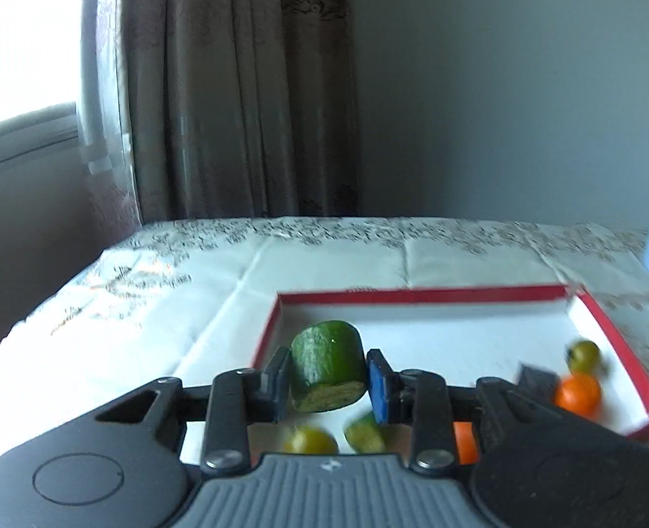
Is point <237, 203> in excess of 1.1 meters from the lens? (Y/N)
N
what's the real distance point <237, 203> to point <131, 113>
Somewhere around 0.351 meters.
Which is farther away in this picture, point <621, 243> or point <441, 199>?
Point <441, 199> sits farther back.
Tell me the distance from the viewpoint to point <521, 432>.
It's about 0.062 meters away.
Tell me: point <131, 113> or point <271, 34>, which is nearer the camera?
point <131, 113>
